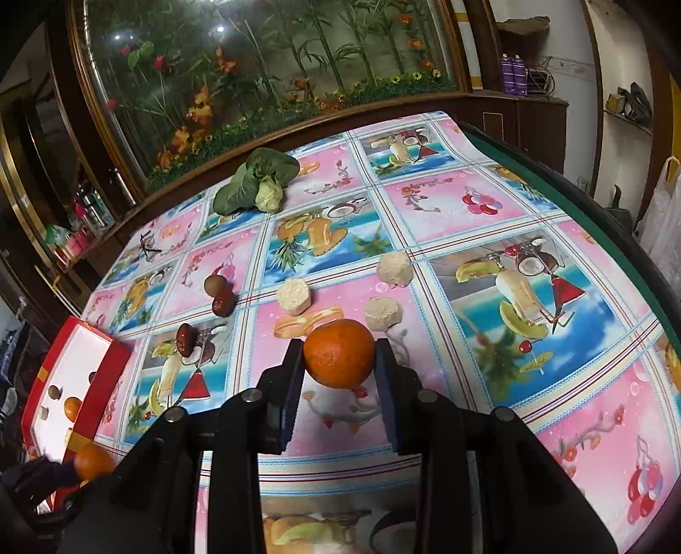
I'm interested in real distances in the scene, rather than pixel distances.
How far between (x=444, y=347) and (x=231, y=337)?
0.155m

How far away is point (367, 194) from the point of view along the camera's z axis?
29.4 cm

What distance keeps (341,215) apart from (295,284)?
0.385 ft

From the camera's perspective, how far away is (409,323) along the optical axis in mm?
159

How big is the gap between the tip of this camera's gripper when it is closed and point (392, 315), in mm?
43

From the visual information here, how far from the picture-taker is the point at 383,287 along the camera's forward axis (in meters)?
0.186

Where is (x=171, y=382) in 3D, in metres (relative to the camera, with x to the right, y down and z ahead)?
(-0.137, 0.084, 0.173)

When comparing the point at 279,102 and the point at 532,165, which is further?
the point at 279,102

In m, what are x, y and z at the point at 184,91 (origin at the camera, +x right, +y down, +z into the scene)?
(-0.698, -0.861, 0.807)

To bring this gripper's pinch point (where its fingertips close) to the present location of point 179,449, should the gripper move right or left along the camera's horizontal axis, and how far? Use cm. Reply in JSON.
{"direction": "left", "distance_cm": 4.2}

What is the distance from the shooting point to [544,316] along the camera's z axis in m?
0.127

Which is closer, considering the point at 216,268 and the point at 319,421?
the point at 319,421

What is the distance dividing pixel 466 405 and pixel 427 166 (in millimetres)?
299

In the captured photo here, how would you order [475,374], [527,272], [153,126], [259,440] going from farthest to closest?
1. [153,126]
2. [527,272]
3. [475,374]
4. [259,440]

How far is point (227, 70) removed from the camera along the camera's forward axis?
77.5 centimetres

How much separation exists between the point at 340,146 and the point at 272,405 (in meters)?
0.398

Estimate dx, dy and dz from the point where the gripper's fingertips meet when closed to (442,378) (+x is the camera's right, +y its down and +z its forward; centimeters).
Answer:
(5.5, 1.6, -0.2)

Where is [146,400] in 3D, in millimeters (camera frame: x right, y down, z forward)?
(-166, 104, 165)

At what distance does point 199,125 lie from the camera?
0.916m

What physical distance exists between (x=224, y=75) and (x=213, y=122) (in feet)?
0.769

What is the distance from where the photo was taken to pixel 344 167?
0.361 meters

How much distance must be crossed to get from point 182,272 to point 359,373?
0.286 m

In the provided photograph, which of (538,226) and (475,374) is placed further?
(538,226)

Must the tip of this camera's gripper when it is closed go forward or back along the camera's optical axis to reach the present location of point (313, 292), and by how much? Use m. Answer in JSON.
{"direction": "forward", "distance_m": 0.072}

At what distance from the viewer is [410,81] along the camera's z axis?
88.2cm

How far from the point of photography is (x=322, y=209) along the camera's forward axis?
29.7cm

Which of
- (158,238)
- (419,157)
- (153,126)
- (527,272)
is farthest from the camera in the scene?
(153,126)
